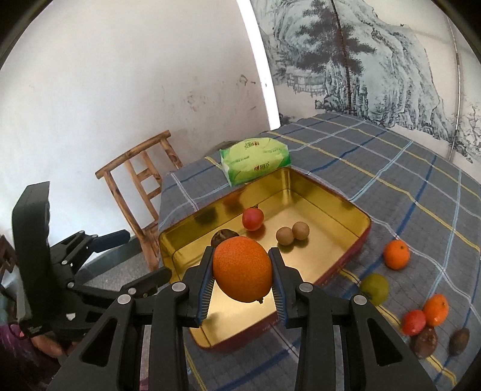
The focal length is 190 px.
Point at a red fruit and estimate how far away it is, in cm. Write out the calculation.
Location: (252, 216)
Edge pixels: (252, 207), (252, 230)
Size in pixels = 230 − 207 = 23 px
Real size ≈ 3.3 cm
Distance from the camera = focal length × real size / size in pixels = 190 × 3.3 / 23 = 27.3 cm
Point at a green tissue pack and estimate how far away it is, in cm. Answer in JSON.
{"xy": [249, 159], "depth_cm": 35.0}
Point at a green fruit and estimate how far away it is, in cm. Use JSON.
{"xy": [375, 287], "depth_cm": 14.0}
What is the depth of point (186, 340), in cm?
17.3
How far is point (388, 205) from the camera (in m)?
0.243
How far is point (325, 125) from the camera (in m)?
0.543
